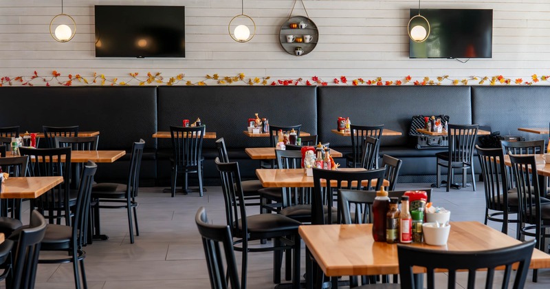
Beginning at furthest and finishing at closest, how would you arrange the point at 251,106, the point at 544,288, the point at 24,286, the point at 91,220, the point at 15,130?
1. the point at 251,106
2. the point at 15,130
3. the point at 91,220
4. the point at 544,288
5. the point at 24,286

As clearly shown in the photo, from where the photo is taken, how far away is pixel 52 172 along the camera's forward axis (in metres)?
5.26

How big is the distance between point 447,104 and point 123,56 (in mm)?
5067

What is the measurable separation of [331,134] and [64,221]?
4.46 metres

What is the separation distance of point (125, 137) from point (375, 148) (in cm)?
478

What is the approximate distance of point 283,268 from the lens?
191 inches

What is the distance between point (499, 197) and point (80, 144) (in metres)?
5.20

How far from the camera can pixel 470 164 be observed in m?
8.41

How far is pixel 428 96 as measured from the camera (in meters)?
9.77

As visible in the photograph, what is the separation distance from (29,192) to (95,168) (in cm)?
43

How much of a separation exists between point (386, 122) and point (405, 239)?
727 cm

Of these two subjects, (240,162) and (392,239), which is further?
(240,162)

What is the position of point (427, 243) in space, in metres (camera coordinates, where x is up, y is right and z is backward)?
(-0.41, 0.63, -2.57)

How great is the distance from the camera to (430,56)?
9.80 meters

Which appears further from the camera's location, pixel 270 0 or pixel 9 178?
pixel 270 0

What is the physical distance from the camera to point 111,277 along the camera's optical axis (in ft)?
15.0

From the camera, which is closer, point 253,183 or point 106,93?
point 253,183

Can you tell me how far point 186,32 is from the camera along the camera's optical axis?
9.53 m

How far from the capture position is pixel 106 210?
7.08m

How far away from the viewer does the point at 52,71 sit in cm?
939

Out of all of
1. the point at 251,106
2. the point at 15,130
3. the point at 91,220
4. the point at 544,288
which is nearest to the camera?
the point at 544,288

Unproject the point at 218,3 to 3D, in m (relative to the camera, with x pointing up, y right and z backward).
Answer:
(2.16, -0.87, -9.55)

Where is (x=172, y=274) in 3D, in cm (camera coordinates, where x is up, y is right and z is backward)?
(-97, -77, -464)
